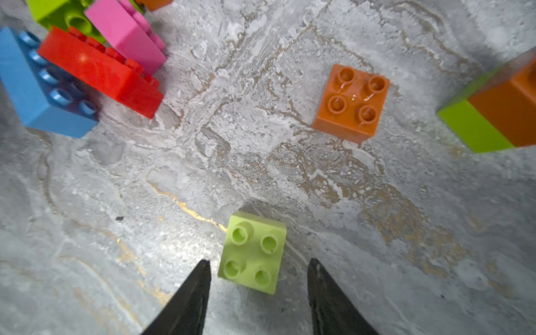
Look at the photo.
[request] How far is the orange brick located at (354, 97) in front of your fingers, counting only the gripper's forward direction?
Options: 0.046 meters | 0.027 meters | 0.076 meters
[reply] 0.046 meters
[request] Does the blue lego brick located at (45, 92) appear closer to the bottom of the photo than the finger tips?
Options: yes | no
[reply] no
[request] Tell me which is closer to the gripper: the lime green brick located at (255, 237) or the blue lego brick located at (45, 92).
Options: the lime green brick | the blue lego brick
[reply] the lime green brick
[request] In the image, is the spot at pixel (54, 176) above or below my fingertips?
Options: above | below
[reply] above
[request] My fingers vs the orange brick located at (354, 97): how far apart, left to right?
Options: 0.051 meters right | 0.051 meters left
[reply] 0.051 meters right
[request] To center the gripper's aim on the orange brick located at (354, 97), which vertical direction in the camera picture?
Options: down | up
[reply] up
